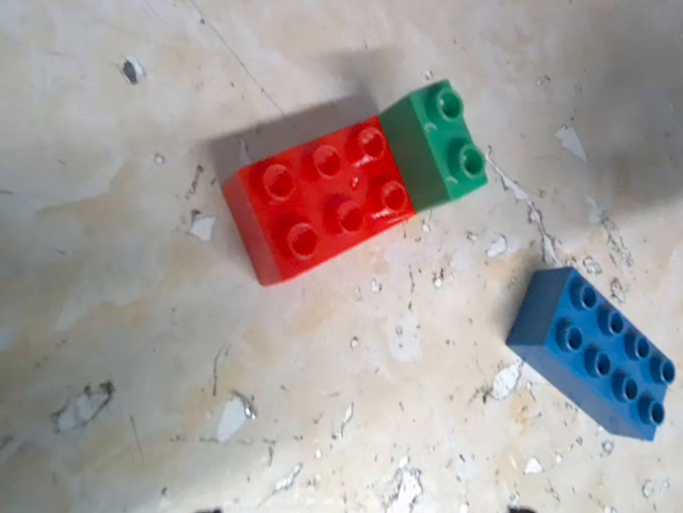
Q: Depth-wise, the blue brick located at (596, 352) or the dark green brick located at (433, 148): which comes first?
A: the dark green brick
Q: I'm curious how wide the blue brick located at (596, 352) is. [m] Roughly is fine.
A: 0.04 meters
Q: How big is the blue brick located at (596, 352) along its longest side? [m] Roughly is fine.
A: 0.07 meters
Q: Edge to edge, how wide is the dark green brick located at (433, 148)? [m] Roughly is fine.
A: 0.02 meters
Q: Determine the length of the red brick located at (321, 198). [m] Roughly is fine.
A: 0.05 meters
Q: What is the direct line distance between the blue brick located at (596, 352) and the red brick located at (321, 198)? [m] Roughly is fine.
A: 0.11 meters
